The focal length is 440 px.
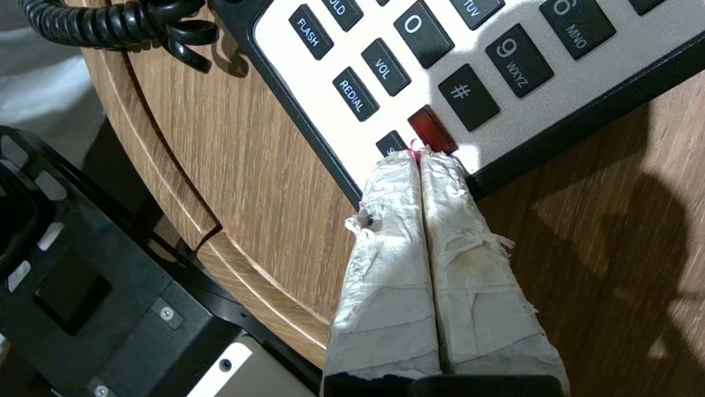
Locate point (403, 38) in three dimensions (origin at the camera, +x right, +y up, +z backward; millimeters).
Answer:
(13, 42, -115)

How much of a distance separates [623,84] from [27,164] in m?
0.470

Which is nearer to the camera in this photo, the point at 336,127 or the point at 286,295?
the point at 336,127

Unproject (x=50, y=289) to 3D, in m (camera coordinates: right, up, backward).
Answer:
(-0.269, -0.081, -0.408)

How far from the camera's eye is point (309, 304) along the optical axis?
0.200 metres

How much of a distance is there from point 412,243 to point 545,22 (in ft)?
0.197

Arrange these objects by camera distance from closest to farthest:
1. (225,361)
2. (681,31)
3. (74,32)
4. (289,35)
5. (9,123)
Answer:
(681,31) → (289,35) → (74,32) → (225,361) → (9,123)

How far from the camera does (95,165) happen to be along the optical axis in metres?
0.536

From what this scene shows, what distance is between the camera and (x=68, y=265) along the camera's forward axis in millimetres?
406

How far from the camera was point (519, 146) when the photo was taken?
0.111 meters

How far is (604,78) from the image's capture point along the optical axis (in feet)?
0.315

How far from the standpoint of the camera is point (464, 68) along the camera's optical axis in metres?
0.110

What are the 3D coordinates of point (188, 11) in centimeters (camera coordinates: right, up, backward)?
(-5.3, 6.0, -14.4)

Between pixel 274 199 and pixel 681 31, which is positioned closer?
pixel 681 31

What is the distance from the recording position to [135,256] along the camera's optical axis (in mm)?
393

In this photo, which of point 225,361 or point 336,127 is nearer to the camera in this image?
point 336,127

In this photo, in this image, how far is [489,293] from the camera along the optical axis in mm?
79

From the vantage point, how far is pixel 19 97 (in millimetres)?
459

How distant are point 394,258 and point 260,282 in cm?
12.8

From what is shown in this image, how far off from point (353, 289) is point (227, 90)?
12.9cm

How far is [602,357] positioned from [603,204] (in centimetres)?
5.9

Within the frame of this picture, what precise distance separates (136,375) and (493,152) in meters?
0.393

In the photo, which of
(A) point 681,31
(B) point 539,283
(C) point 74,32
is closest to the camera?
(A) point 681,31
